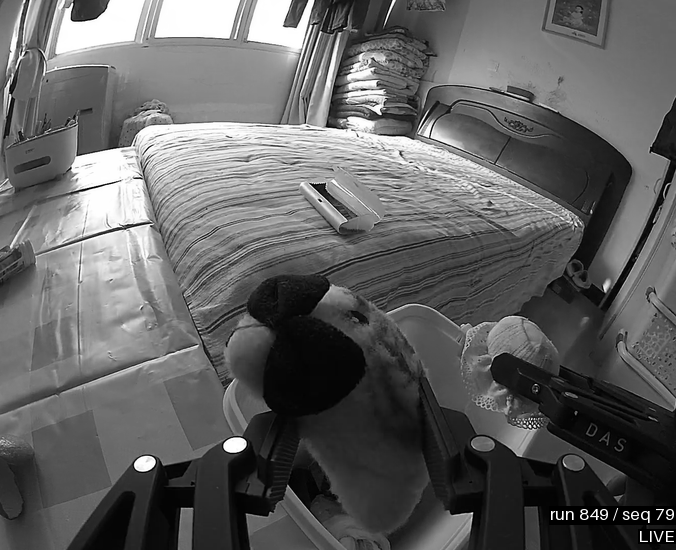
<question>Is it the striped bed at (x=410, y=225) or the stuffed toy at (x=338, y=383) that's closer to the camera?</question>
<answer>The stuffed toy.</answer>
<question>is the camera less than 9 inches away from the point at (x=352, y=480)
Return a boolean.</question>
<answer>True</answer>
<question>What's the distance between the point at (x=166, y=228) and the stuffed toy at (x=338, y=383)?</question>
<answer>Roughly 17 inches.</answer>
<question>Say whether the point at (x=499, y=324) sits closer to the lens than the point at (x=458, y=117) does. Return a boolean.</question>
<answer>True</answer>
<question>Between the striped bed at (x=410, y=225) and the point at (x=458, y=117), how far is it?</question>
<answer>Roughly 83 inches.</answer>
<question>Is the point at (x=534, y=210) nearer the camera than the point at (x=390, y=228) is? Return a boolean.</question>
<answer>False</answer>
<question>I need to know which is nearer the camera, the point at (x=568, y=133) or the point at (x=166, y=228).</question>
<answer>The point at (x=166, y=228).</answer>
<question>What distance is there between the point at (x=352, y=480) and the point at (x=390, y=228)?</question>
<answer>Roughly 15 inches.</answer>
